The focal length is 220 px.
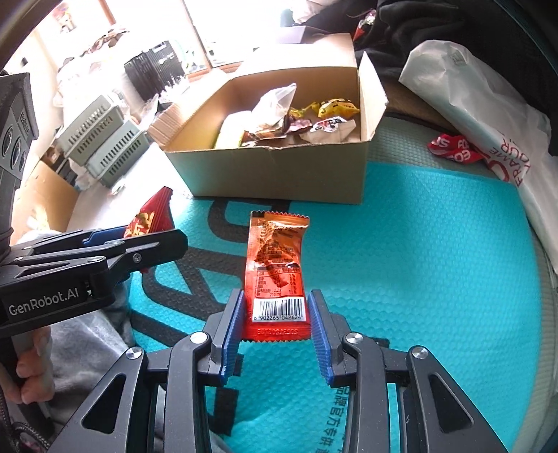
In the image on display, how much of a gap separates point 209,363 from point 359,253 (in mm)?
179

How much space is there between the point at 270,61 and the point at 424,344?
1.604ft

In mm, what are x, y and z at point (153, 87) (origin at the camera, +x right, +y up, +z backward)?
(-968, 1095, -1279)

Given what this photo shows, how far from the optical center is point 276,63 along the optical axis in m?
0.33

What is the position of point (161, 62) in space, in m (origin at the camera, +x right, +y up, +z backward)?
(-0.890, 1.272, -1.183)

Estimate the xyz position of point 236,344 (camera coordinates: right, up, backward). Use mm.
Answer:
(-18, -49, -81)

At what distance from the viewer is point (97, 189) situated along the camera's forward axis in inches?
48.18

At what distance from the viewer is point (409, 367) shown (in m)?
0.06

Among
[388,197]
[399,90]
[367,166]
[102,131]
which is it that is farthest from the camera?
[102,131]

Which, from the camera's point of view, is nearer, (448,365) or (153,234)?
(153,234)

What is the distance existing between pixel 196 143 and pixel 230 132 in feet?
0.20

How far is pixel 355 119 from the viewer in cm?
30.9

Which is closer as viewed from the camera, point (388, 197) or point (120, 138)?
point (388, 197)

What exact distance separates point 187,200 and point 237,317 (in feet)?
0.82

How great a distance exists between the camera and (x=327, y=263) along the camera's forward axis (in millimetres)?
210

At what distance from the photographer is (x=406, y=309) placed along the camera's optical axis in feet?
0.55

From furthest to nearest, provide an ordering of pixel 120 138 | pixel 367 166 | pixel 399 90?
pixel 120 138 > pixel 399 90 > pixel 367 166

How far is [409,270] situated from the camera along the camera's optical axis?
18.6 cm

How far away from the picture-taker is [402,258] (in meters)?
0.19

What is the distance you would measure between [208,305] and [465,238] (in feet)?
0.96

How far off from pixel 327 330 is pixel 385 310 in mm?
126

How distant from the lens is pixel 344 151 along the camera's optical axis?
0.18 meters

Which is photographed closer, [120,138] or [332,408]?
[332,408]
